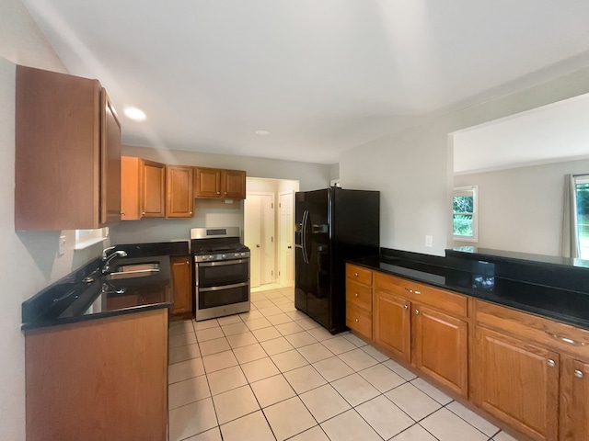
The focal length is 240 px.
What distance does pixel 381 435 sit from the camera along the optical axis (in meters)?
1.59

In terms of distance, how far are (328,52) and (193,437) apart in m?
2.58

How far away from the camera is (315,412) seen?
69.4 inches

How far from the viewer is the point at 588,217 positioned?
3.99 m

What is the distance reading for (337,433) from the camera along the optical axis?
62.9 inches

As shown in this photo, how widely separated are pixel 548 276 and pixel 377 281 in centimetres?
126

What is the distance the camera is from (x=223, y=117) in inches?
98.1

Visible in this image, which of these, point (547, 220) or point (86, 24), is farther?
point (547, 220)

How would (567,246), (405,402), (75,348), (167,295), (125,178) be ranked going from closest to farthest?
(75,348)
(167,295)
(405,402)
(125,178)
(567,246)

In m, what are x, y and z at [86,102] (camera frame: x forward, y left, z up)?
(1.17, 1.01, 0.57)

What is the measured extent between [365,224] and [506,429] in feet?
6.71

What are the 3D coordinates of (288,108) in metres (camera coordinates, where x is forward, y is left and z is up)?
(2.30, 0.06, 1.06)

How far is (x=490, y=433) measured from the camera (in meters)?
1.60

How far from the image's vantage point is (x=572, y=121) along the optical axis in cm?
254

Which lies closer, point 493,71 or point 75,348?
point 75,348

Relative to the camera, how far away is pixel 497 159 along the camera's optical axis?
4379mm

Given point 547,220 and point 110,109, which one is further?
point 547,220

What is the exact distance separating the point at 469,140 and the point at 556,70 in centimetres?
169

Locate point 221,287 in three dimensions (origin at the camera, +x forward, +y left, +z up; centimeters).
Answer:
(339, 103, -94)

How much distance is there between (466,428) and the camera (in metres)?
1.64

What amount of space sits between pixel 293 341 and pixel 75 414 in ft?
6.36

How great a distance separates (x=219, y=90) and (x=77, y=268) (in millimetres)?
1806

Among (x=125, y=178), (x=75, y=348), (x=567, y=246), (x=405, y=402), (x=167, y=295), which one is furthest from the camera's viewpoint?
(x=567, y=246)
